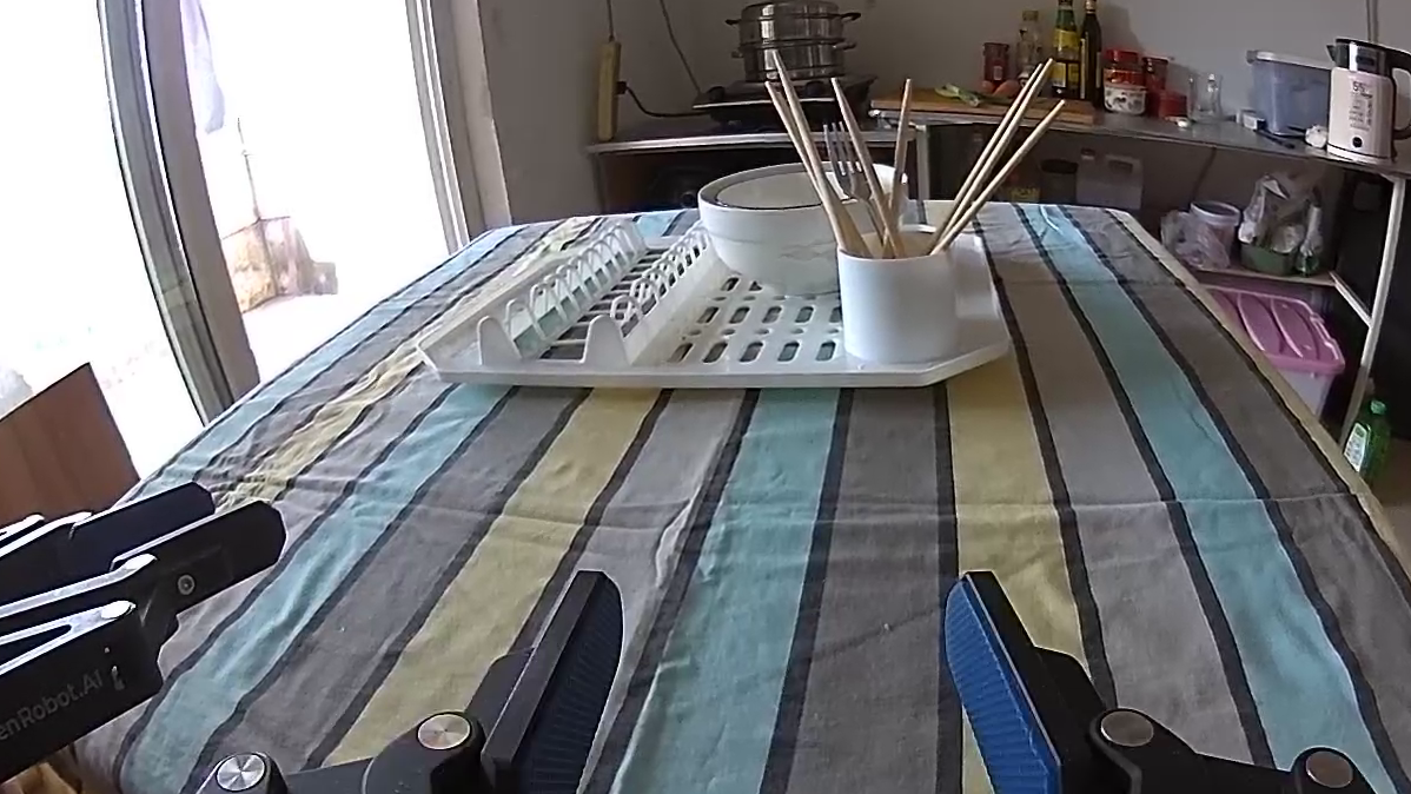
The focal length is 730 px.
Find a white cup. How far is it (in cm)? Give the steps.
Pixel: (898, 304)
Endpoints: (842, 310), (957, 303)
Size in the image = √((957 - 842)² + (310 - 303)²) = 115 px
Real size ≈ 6.4 cm
Depth = focal length × real size / size in the image = 730 × 6.4 / 115 = 40.6 cm
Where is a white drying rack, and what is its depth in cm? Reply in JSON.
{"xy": [642, 331], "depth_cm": 45.3}
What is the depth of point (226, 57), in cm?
195.7
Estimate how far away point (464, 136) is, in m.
1.293
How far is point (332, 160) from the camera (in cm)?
251.2
